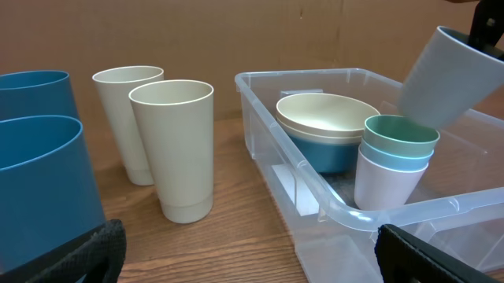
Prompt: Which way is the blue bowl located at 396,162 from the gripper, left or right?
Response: right

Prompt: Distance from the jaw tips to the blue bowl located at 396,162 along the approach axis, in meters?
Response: around 0.168 meters

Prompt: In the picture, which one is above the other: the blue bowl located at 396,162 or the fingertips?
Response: the blue bowl located at 396,162

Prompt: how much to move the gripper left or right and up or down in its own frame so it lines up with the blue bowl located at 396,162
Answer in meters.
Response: right by 0.156 meters, then down by 0.069 meters

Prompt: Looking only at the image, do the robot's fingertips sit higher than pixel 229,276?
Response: yes

